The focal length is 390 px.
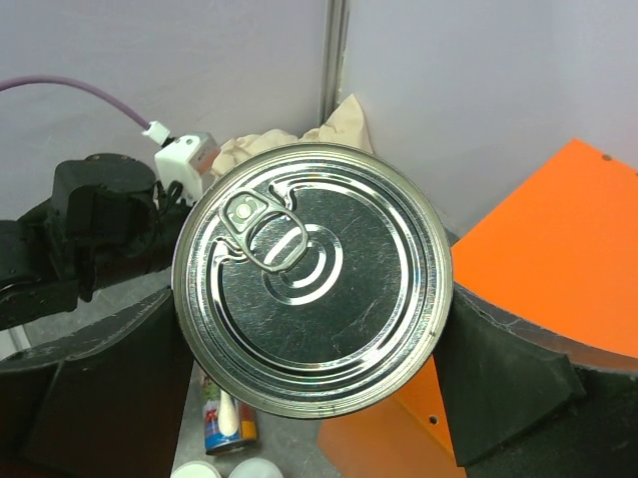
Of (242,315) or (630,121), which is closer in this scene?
(242,315)

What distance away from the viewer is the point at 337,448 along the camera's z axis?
0.444 m

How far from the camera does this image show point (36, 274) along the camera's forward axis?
11.43 inches

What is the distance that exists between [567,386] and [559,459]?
1.7cm

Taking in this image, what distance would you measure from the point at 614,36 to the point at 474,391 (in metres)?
0.533

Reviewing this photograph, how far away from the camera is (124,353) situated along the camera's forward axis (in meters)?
0.085

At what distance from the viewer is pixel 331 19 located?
0.758 metres

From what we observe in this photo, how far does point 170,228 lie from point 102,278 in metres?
0.078

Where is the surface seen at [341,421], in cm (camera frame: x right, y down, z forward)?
(2.1, 17.2, 36.6)

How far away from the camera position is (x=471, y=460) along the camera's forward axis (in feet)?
0.341

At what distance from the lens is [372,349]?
4.42 inches

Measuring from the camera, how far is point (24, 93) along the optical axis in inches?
20.33

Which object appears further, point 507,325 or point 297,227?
point 297,227

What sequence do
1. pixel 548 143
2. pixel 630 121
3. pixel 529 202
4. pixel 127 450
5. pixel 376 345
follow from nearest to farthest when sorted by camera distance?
1. pixel 127 450
2. pixel 376 345
3. pixel 529 202
4. pixel 630 121
5. pixel 548 143

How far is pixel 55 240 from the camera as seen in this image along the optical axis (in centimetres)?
31.3

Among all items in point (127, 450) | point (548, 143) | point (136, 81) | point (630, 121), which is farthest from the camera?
point (136, 81)

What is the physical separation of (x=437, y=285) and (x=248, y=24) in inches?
27.09

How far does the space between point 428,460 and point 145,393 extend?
219mm

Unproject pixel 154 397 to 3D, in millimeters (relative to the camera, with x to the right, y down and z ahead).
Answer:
(-43, 41, 101)

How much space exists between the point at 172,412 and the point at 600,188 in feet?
1.336

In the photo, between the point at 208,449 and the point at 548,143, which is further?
the point at 548,143

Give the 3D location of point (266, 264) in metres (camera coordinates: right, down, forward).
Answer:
(-0.016, 0.008, 0.121)

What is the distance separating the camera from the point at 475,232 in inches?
12.49
